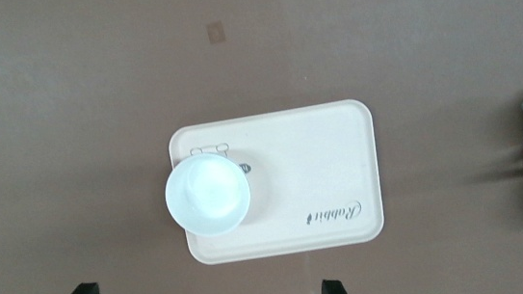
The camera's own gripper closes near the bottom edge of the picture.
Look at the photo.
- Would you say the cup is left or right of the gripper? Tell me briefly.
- Should be left.
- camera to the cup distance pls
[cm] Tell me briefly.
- Its depth is about 56 centimeters.
